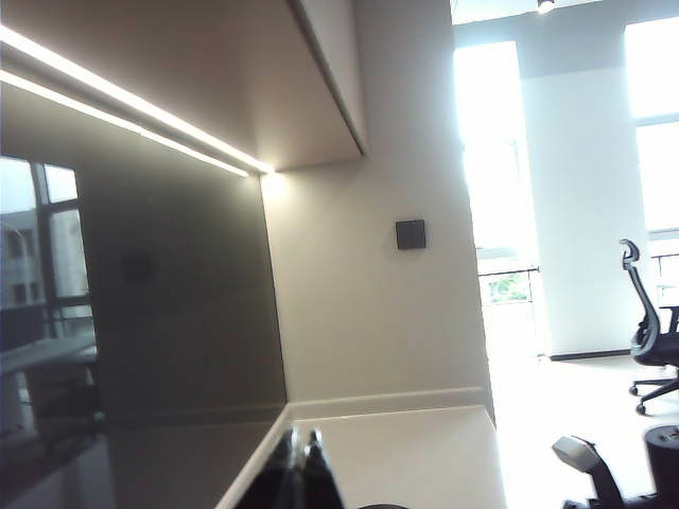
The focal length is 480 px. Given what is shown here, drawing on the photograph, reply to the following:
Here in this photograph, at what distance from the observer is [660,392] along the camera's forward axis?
2.774 metres

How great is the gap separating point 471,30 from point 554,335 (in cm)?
254.0

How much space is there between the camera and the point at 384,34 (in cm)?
135.0

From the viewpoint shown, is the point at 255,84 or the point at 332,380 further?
the point at 332,380

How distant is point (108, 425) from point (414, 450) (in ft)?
2.369

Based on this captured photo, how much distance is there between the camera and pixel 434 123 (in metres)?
1.347

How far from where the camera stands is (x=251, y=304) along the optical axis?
4.098 feet

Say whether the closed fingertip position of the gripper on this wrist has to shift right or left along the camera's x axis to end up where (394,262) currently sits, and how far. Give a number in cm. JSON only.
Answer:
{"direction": "right", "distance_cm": 14.1}

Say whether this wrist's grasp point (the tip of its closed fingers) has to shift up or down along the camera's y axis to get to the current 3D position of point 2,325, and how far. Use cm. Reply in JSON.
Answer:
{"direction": "down", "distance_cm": 3.6}

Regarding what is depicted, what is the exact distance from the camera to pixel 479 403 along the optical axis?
136.6cm

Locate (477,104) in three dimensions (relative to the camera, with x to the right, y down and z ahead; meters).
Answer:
(1.057, -1.238, 3.946)

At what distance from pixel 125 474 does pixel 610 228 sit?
12.910ft

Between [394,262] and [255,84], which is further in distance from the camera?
[394,262]

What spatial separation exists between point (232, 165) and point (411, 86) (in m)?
0.544

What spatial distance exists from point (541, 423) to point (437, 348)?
1.700 meters

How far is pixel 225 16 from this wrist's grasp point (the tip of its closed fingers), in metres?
0.458

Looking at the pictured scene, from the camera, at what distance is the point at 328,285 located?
141.9 centimetres

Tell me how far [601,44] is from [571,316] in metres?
2.132

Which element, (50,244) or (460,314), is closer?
(50,244)

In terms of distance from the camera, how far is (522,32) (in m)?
3.814

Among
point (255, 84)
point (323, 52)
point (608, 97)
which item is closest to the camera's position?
point (323, 52)

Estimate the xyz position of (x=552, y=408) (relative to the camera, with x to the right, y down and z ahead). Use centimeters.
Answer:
(121.4, 91.3, 288.7)

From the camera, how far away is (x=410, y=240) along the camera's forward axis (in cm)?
137.6

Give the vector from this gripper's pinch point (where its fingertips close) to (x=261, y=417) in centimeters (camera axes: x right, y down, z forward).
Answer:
(-21.1, 37.1, 112.5)

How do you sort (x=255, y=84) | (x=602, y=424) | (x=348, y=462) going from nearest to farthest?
(x=255, y=84) < (x=348, y=462) < (x=602, y=424)

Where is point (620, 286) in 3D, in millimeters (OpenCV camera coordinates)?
(2131, 244, 3800)

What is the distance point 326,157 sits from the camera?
131.6 cm
